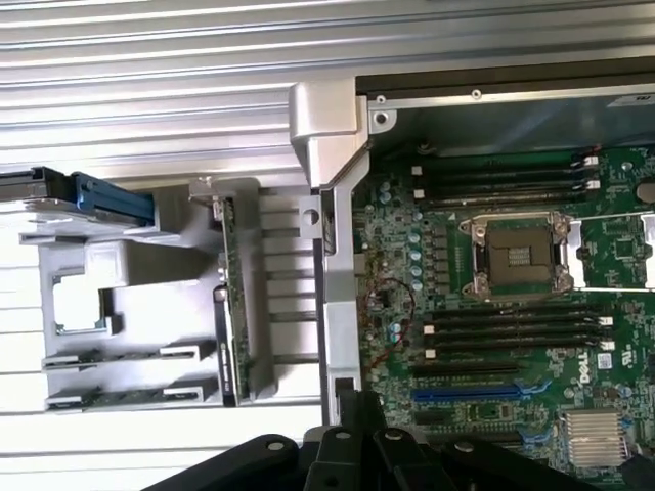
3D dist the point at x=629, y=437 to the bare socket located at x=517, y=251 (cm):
18.7
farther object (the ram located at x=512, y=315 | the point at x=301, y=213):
ram located at x=512, y=315
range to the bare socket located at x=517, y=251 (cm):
35.4
